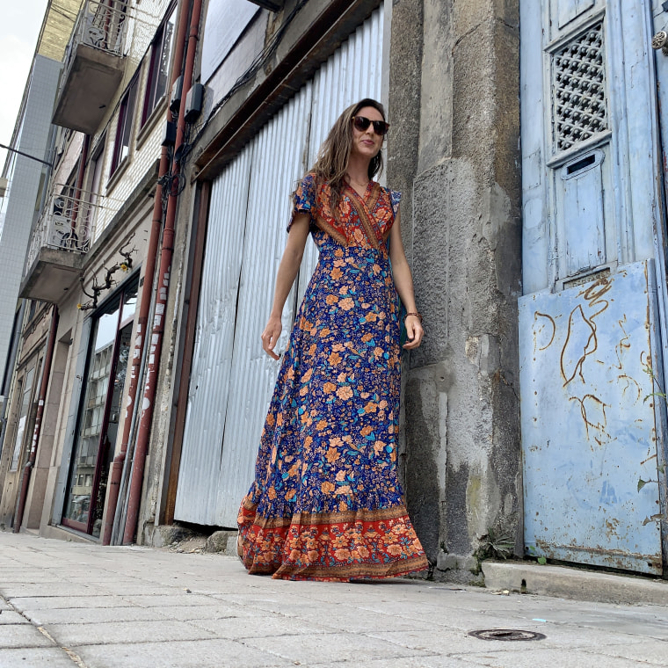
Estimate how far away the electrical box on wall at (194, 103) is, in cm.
675.0
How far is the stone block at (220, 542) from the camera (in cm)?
454.3
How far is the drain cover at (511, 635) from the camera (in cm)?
139.7
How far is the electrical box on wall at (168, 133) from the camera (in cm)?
699.6
